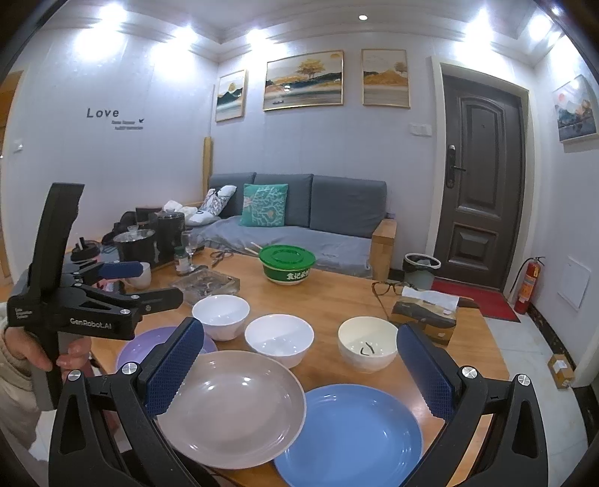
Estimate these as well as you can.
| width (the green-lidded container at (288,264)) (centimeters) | 14.6 |
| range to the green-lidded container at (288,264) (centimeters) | 66.6 |
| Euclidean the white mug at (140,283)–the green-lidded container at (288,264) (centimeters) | 45.5 |
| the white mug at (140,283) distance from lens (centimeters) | 56.7 |
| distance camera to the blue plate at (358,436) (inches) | 9.2 |
